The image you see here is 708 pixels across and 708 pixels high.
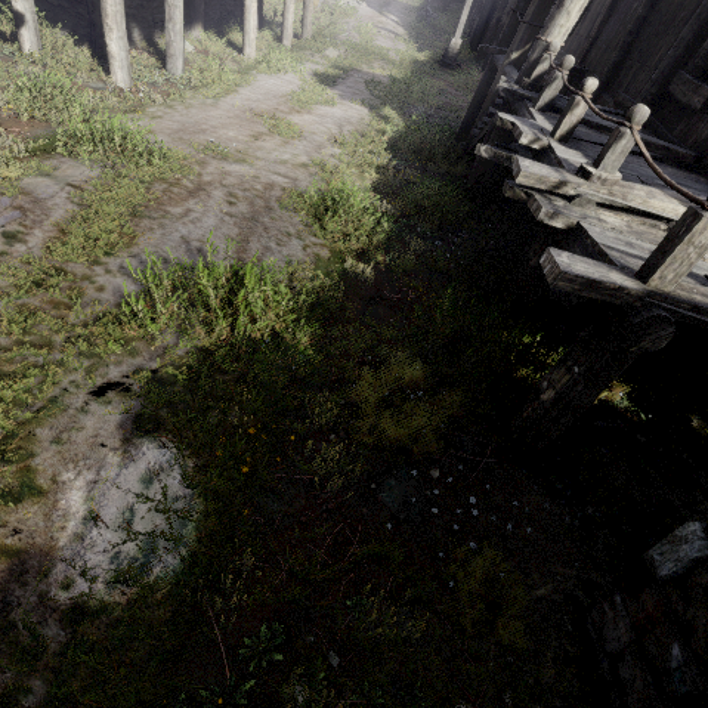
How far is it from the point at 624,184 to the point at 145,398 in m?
5.37

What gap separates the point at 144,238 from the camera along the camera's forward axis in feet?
17.7

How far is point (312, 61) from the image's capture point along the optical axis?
16.5 metres

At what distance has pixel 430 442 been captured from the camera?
4268 millimetres

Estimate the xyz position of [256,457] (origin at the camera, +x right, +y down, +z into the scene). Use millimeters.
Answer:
(-742, 776, 3535)

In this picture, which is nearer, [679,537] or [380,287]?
[679,537]

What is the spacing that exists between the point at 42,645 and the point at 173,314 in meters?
2.70

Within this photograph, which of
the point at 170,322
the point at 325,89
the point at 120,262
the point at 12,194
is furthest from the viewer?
the point at 325,89

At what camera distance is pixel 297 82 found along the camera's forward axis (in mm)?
13612

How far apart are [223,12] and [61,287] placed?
1753 cm

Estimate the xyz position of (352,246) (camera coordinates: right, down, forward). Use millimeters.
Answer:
(-39, -1534, 6705)

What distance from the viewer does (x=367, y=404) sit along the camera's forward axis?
4.19 metres

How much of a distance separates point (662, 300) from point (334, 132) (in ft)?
29.6

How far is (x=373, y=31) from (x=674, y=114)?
23.2 m

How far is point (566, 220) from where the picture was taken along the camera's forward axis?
15.1 feet

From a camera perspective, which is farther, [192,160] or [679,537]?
[192,160]

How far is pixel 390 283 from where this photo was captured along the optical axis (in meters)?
6.36

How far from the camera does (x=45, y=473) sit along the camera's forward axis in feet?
9.92

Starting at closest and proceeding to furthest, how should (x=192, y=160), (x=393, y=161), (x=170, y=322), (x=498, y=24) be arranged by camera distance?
(x=170, y=322) → (x=192, y=160) → (x=393, y=161) → (x=498, y=24)

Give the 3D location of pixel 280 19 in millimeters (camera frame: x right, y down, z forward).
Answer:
(-3867, -17211, 24098)

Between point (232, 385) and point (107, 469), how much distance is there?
3.80ft

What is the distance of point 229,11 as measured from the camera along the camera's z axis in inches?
708

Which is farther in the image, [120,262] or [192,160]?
[192,160]
